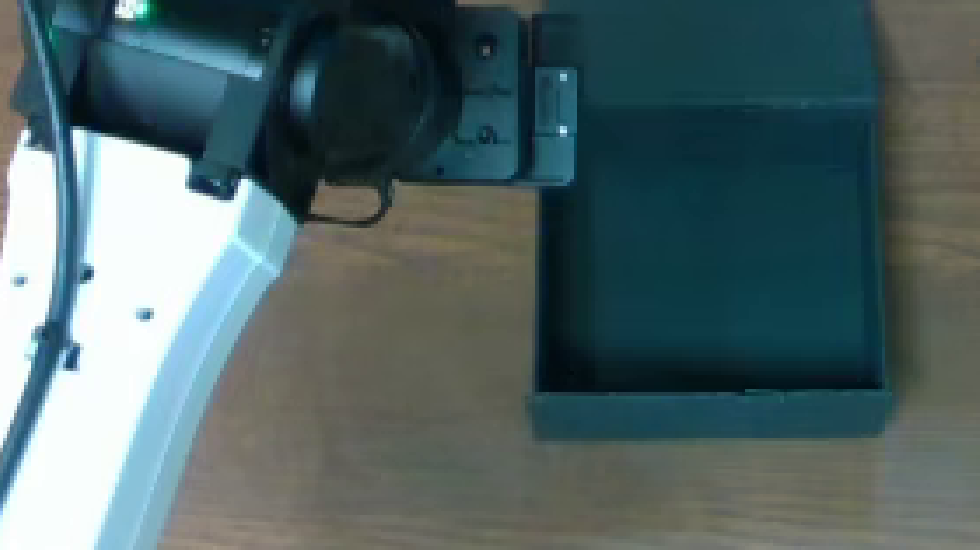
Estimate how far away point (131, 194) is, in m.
0.42
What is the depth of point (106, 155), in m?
0.42
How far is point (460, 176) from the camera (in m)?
0.60
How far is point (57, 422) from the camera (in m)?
0.41
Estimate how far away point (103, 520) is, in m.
0.41
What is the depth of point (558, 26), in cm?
62.0
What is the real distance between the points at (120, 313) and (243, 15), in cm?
8.5
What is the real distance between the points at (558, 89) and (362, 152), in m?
0.10
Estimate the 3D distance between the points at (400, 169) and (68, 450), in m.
0.23
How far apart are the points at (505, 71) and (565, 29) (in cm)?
3.6
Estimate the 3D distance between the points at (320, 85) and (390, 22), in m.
0.12
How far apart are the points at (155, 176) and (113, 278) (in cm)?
2.9
